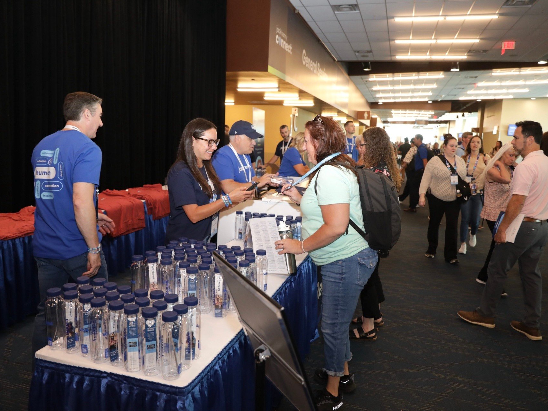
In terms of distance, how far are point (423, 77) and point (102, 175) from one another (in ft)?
37.7

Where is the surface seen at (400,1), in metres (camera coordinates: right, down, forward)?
(1.98, -3.19, 6.16)

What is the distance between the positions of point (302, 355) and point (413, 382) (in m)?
0.70

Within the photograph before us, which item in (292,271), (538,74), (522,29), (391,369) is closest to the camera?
(292,271)

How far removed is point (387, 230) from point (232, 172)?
59.8 inches

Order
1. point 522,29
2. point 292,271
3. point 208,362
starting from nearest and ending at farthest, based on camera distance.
point 208,362 < point 292,271 < point 522,29

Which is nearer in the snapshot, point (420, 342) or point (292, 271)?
point (292, 271)

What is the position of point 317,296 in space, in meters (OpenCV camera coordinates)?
(0.31, 0.64, 2.76)

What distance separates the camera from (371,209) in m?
1.91

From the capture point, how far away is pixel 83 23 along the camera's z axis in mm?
4135

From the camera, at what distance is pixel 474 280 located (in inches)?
171

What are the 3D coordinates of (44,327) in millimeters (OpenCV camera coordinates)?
(-1021, 541, 1774)

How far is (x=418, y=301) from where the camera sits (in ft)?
12.3

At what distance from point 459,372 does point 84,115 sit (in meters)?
2.72

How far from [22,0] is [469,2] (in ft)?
19.7

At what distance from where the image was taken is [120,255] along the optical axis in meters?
4.05

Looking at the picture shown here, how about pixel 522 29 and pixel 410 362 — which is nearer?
pixel 410 362

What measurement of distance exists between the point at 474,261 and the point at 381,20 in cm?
468

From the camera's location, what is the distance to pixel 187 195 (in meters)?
2.25

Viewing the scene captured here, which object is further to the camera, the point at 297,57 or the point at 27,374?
the point at 297,57

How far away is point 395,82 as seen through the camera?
14.3 m

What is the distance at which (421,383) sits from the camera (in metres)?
2.44

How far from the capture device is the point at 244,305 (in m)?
1.03
